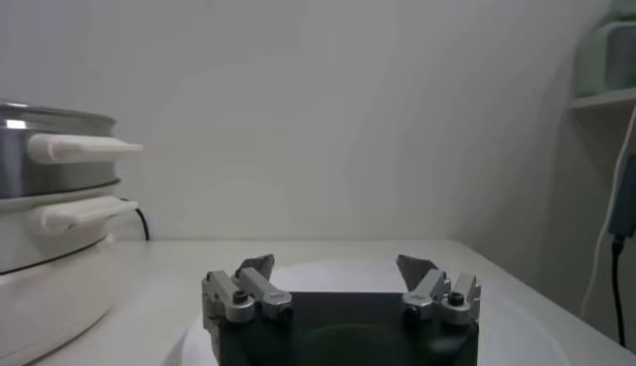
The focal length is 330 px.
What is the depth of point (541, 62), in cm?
65.1
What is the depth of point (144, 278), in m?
0.479
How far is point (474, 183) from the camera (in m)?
0.677
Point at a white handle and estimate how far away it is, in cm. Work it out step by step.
Pixel: (54, 149)
Endpoints: (84, 136), (84, 161)
Span in pixels = 161 − 136 = 25 px
Real span ≈ 2.1 cm
Depth = focal length × real span ÷ span in pixels = 330 × 2.1 ÷ 25 = 27.7 cm
